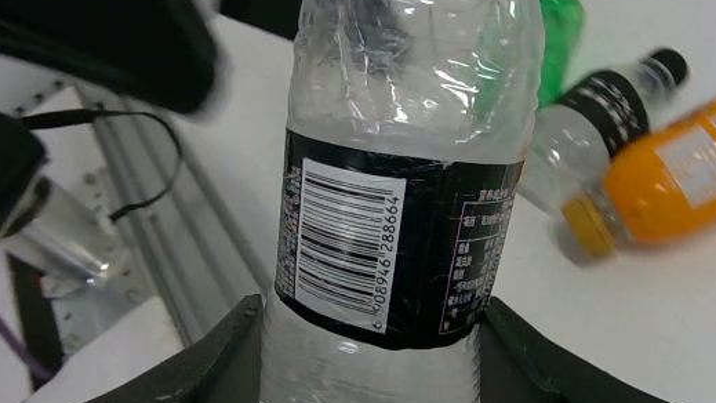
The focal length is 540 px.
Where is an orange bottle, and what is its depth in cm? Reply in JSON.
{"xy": [683, 177], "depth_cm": 28.8}
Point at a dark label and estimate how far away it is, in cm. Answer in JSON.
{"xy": [389, 250], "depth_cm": 11.3}
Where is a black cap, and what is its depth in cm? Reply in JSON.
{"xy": [668, 57], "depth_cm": 36.6}
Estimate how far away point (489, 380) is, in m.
0.120
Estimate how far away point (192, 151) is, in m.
0.538
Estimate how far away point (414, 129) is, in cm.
10.7
